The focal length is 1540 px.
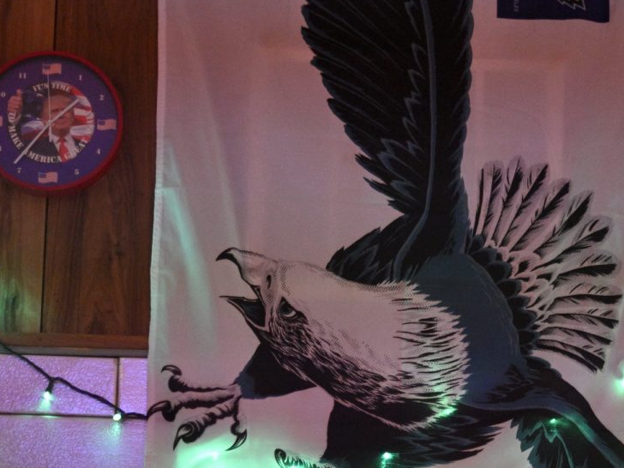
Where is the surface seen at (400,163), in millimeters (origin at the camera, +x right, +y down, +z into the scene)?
(167, -133, 2910)

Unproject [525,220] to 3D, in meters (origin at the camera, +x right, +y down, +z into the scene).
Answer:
(0.40, -0.03, 2.88)

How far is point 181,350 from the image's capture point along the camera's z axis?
282cm

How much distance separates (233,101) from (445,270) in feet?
1.67

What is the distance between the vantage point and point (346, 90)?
2930 millimetres

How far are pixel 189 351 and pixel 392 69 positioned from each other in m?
0.66

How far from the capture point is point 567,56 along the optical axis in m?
2.97

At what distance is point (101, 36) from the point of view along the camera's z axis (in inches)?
120

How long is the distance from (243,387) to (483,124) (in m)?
0.67

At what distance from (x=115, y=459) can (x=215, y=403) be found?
0.23 meters

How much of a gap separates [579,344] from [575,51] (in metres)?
0.57

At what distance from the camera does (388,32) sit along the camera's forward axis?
2.96 m

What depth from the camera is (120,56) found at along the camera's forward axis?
3031 mm

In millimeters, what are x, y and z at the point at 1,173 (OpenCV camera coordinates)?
(-580, -111, 2961)

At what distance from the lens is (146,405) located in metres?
2.87

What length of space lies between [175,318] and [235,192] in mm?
261

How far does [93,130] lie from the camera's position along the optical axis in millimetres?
2971

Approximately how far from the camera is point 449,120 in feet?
9.61
